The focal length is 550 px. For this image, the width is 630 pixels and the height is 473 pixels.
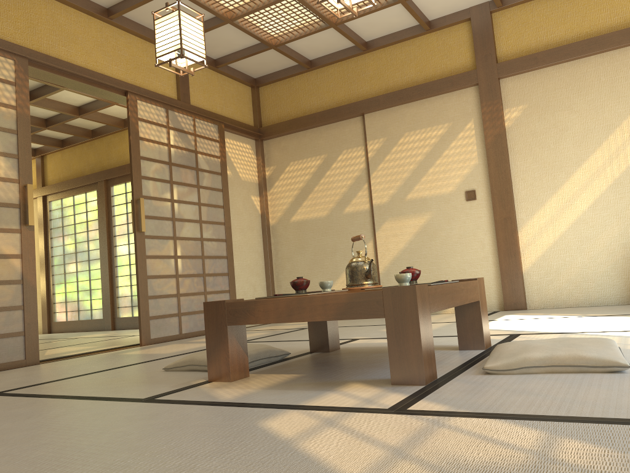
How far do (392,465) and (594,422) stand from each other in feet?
1.75

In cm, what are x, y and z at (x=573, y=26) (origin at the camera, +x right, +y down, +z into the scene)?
(236, -191, 499)

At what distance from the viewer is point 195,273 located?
5.37 meters

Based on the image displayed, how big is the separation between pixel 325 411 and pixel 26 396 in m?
1.55

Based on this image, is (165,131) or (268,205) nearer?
(165,131)

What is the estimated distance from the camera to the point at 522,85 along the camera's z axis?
520cm

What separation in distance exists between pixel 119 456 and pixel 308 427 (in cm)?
48

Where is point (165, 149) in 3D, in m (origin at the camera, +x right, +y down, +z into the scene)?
(-1.43, -0.83, 5.23)

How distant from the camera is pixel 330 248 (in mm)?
6223

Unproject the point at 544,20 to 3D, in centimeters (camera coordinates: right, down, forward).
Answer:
(215, -203, 511)

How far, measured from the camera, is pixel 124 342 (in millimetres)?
5312

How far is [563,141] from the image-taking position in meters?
4.99

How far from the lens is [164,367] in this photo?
9.48 feet

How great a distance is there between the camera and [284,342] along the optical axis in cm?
388

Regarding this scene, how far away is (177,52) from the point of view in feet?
11.1

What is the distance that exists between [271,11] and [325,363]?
3728 mm

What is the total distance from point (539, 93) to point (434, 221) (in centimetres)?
155

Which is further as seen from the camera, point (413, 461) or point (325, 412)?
point (325, 412)

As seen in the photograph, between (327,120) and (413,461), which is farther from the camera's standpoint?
(327,120)

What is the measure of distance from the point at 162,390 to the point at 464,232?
3.87m

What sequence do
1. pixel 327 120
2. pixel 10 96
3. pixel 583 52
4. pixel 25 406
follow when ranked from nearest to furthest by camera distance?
pixel 25 406
pixel 10 96
pixel 583 52
pixel 327 120

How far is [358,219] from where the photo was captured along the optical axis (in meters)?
6.06

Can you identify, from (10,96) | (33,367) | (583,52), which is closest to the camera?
(33,367)
